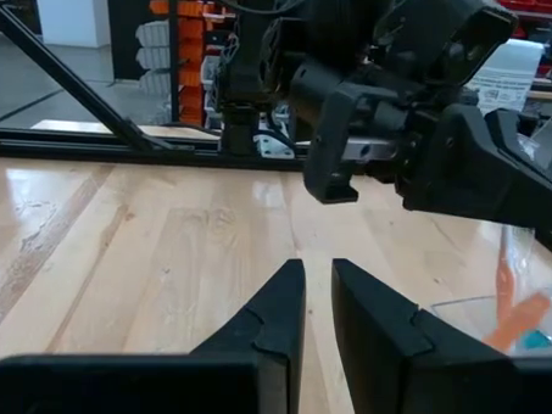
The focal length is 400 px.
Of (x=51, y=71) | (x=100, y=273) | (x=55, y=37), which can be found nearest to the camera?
(x=100, y=273)

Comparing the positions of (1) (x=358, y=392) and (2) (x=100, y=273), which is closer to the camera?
(1) (x=358, y=392)

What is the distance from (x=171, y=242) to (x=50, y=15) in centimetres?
527.6

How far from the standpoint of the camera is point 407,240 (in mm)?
446

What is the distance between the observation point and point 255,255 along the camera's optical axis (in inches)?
15.64

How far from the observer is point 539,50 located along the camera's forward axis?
45.0 cm

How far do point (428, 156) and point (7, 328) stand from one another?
311 millimetres

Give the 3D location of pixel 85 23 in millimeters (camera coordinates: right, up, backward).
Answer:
(-2177, 2101, -4488)

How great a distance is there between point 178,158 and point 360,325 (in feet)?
1.73

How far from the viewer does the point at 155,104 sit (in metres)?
2.82

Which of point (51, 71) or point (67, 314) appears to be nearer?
point (67, 314)

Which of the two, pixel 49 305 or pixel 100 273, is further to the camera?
pixel 100 273

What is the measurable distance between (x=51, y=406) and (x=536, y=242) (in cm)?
54.8

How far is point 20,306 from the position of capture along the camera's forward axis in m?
0.31

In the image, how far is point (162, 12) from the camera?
2.34 meters

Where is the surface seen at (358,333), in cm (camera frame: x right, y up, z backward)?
(1.7, -2.5, -7.9)

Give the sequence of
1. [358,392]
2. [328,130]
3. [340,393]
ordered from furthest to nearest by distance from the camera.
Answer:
[340,393] → [328,130] → [358,392]

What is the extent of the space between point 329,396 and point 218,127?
0.49m

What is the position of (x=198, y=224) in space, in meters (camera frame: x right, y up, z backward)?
(-0.087, -0.020, -0.440)

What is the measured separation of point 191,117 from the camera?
8.474 feet

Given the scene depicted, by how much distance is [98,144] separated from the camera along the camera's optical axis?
22.73 inches

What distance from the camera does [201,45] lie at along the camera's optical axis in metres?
2.33

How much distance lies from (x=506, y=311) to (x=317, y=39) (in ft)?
0.69
